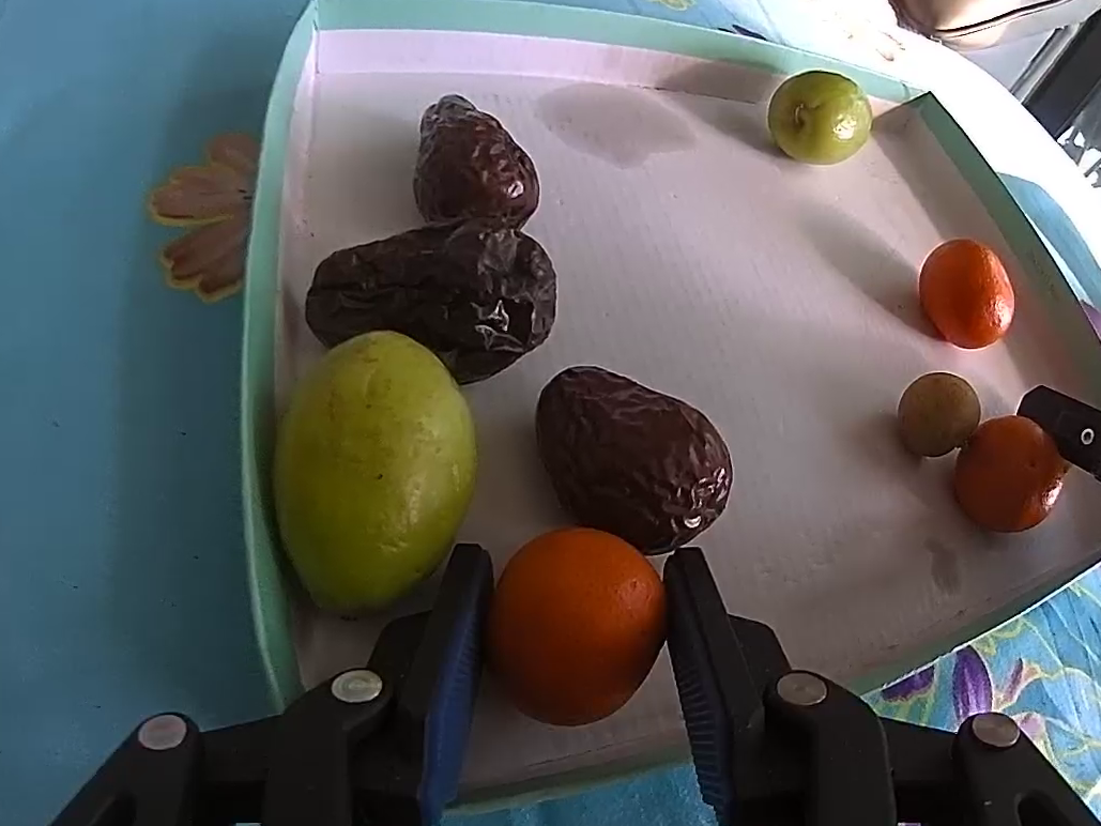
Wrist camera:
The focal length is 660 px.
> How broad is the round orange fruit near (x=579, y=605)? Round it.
~3 cm.
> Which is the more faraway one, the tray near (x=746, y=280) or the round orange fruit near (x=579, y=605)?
The tray.
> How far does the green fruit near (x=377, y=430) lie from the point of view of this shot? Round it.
~11 cm.
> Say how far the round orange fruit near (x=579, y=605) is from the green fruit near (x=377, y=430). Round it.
~4 cm.
